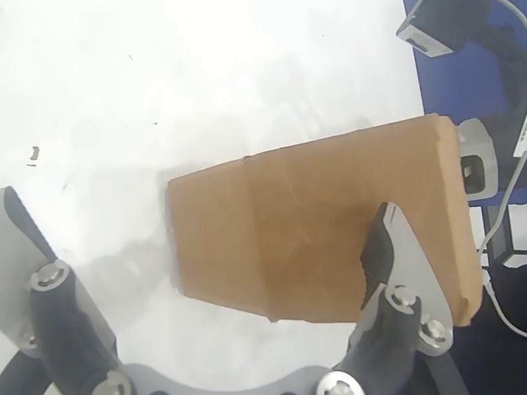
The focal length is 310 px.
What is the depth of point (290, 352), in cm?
26.2
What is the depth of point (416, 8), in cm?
17.7
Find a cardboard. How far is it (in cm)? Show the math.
Location: (271, 230)
Edges: (179, 266), (469, 216)
Size in pixels = √((469 − 179)² + (266 − 216)²) = 294 px
Physical size ≈ 15.3 cm
Distance from the camera = focal length × physical size ÷ size in pixels = 310 × 15.3 ÷ 294 = 16.1 cm
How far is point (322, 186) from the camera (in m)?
0.13
